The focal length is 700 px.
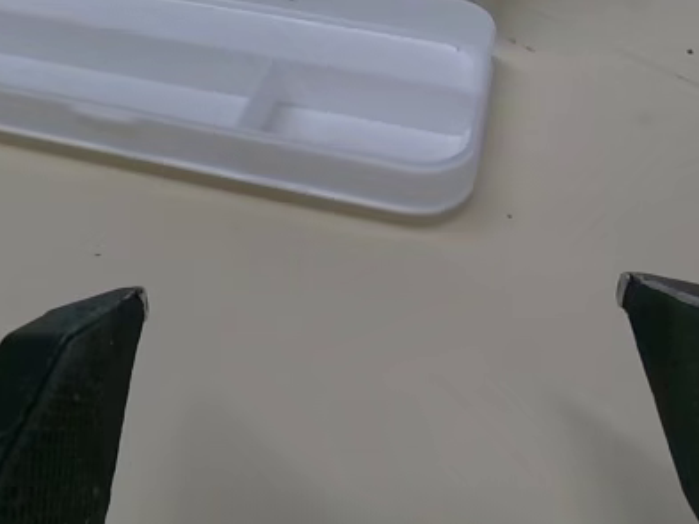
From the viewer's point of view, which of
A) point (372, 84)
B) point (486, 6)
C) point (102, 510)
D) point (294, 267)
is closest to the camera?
point (102, 510)

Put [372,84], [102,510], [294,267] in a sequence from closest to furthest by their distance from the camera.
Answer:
[102,510], [294,267], [372,84]

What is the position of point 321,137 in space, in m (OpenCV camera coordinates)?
(-0.008, -0.035, 0.196)

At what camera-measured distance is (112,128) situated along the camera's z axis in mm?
175

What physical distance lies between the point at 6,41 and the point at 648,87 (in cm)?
20.3

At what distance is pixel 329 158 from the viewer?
0.547 ft

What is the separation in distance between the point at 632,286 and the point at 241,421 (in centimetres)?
7.2

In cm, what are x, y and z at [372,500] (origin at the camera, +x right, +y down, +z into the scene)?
(0.4, 4.2, 12.7)

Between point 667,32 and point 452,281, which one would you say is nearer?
point 452,281

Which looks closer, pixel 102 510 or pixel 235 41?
pixel 102 510

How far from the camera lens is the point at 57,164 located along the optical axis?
0.591ft

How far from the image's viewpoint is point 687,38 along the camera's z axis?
0.825ft

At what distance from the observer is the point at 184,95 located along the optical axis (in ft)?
0.672

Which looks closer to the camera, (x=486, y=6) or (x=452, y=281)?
(x=452, y=281)

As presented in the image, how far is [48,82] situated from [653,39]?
20.5 centimetres

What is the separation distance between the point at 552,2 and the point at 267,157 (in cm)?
14.8

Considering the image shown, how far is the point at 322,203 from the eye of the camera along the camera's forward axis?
17.8 centimetres

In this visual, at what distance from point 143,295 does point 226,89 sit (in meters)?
0.118

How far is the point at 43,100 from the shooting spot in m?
0.177

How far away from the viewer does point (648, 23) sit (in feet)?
0.834

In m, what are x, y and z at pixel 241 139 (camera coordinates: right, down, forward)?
(-0.026, -0.029, 0.165)

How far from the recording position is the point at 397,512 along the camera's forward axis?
0.414ft

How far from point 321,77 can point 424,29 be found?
0.166ft
